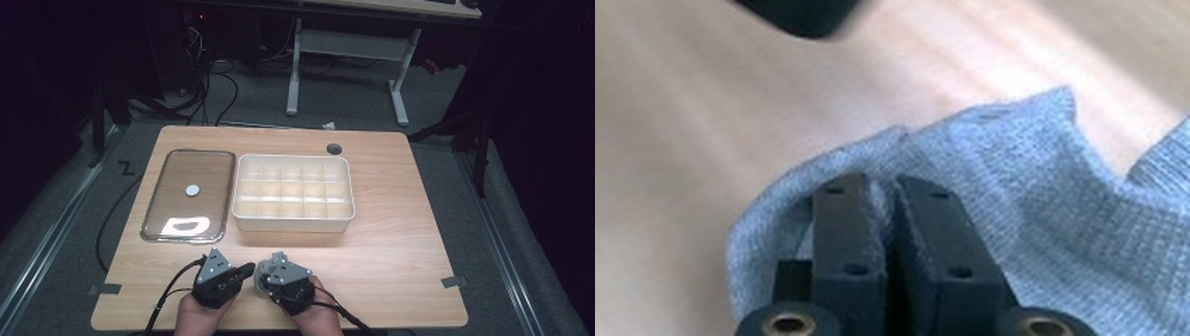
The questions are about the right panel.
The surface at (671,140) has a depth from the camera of 135 mm.
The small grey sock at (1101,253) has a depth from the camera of 99 mm.
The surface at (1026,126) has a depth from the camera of 104 mm.
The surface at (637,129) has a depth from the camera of 135 mm.
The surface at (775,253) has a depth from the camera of 96 mm.
